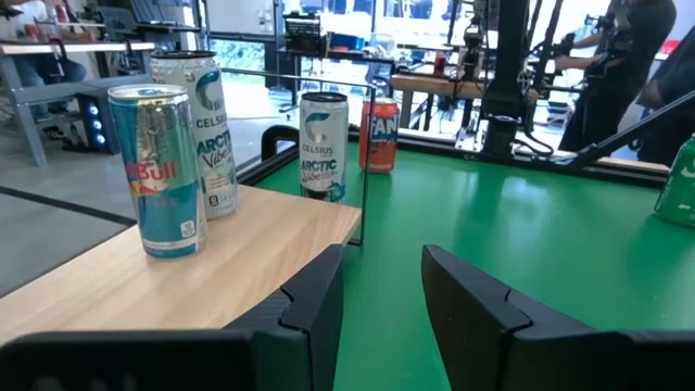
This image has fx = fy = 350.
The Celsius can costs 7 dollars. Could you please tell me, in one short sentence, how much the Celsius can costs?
The Celsius can costs 7 dollars.

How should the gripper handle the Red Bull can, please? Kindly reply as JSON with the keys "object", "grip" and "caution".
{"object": "Red Bull can", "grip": "close the jaws gently around the sides and keep it upright", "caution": "avoid squeezing hard enough to dent it or knocking the taller can behind it"}

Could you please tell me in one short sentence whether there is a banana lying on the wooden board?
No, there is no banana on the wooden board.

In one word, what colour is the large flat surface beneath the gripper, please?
Green

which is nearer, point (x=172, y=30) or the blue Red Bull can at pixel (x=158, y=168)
the blue Red Bull can at pixel (x=158, y=168)

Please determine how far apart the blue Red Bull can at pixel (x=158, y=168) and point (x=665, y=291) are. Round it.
0.5 metres

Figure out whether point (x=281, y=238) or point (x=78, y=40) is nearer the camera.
point (x=281, y=238)

